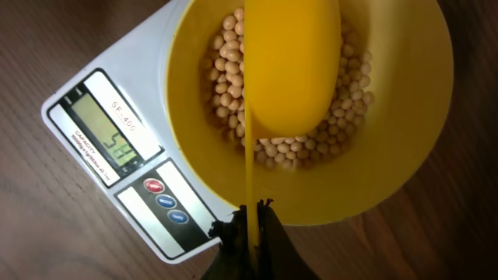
> Ignoring the half of the frame that the display is missing from, which half remains to look at, right or left?
[a] right
[b] left
[b] left
> Scanning sideways across the image, starting from which edge, left or right, would the display turn up sooner?
[a] right
[b] left
[b] left
